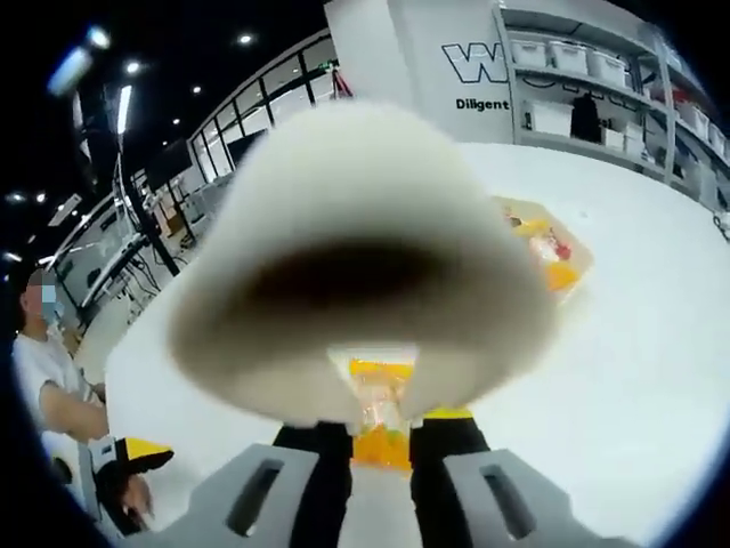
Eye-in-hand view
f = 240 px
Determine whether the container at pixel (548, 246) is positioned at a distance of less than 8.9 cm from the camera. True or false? False.
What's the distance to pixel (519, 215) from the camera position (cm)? 21
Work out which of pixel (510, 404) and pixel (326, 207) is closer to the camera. pixel (326, 207)
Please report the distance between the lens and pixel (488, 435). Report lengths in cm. 11
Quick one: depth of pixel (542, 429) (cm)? 10
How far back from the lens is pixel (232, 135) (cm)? 349
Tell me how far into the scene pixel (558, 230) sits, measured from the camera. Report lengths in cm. 19
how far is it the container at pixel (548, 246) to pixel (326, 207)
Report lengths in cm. 22
